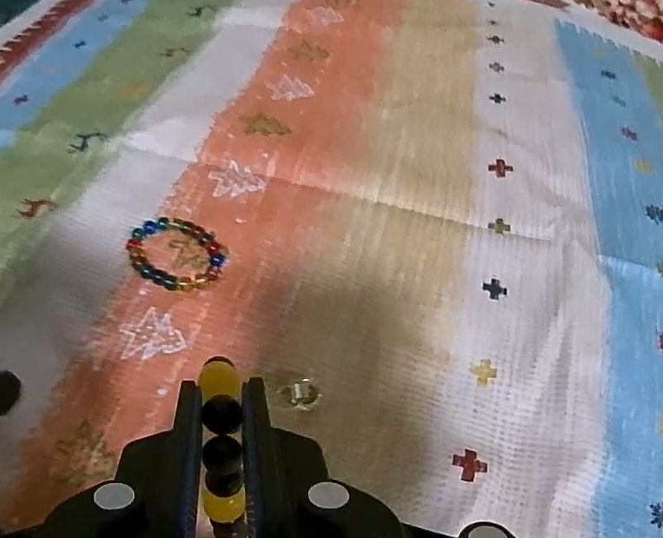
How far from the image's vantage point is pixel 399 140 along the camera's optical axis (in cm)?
40.4

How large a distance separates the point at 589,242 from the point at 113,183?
14.09 inches

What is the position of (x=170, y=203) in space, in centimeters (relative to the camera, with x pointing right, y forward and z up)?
(-11.4, 35.1, 4.7)

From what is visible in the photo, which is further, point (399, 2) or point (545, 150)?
point (399, 2)

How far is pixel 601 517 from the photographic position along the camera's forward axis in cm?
22.8

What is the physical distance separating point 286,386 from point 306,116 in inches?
9.52

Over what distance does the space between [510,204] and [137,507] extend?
346 mm

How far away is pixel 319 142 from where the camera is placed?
39.6 centimetres

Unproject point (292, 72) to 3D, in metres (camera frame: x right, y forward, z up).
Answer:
(-0.031, 0.459, 0.185)

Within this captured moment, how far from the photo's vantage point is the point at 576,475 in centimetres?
24.1

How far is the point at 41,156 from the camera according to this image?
1.244 feet

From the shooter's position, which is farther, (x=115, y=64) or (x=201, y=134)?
(x=115, y=64)

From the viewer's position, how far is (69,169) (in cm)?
36.9

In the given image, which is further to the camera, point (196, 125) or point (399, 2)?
point (399, 2)

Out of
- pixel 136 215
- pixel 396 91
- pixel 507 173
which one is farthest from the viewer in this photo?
pixel 396 91

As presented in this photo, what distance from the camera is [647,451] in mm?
252

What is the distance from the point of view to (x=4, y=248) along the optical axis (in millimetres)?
316

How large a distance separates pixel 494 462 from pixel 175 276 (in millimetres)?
218

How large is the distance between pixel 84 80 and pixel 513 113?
16.58 inches

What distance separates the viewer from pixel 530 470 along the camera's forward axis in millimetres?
244

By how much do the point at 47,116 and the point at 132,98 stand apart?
87mm

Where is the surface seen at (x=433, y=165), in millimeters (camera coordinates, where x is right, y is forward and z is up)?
(80, 386, 79)

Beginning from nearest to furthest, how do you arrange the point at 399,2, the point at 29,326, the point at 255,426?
the point at 255,426, the point at 29,326, the point at 399,2
